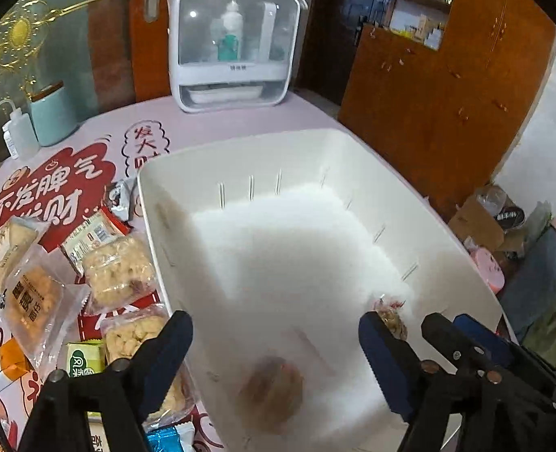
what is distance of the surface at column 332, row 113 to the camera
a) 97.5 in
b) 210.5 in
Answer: a
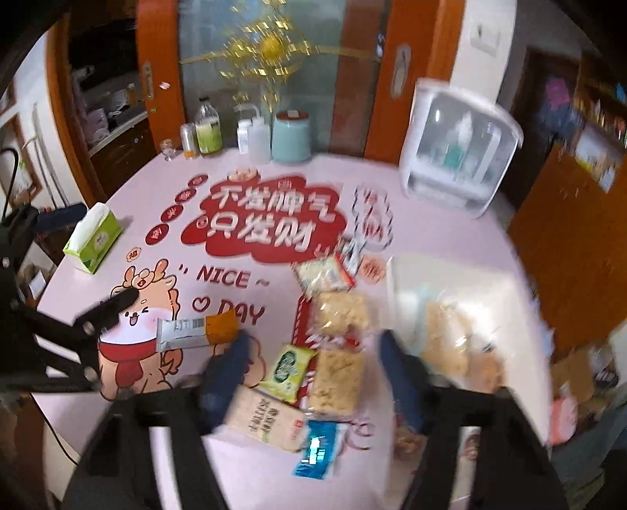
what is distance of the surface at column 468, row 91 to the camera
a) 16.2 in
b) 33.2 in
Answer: a
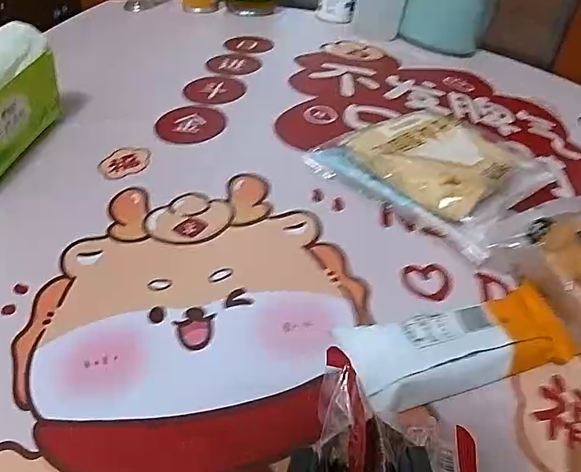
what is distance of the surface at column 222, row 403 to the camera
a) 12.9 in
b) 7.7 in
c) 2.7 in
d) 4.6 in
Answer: b
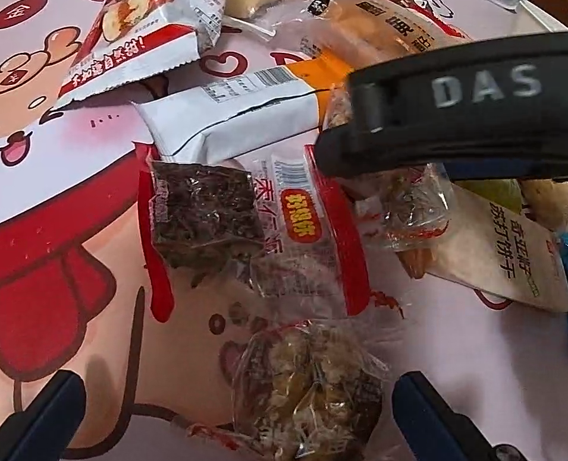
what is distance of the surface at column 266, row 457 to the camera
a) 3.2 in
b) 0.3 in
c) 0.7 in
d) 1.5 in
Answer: a
